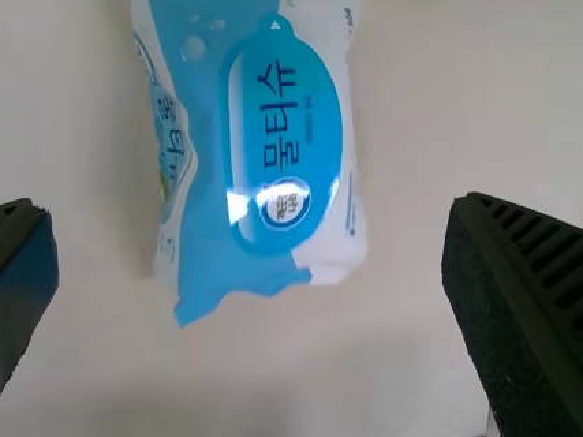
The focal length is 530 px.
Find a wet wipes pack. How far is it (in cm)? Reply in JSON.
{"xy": [242, 29], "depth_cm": 17.2}
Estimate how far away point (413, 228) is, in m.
0.28
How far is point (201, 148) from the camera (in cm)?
17.5
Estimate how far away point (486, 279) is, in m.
0.09
